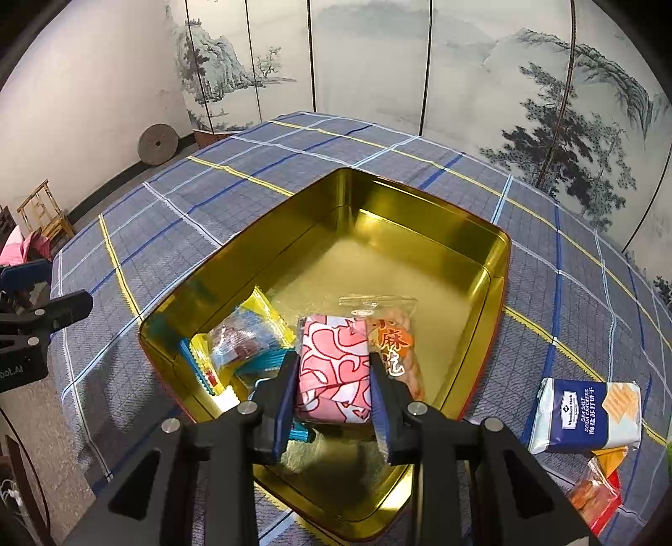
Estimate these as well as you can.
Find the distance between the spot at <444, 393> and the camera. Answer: about 15.0cm
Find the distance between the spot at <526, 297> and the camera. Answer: about 19.5cm
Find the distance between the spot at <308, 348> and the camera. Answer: about 10.8cm
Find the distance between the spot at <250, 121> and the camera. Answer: about 130.4cm
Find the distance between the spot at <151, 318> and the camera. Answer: about 13.4cm
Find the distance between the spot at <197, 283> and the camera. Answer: about 16.0cm
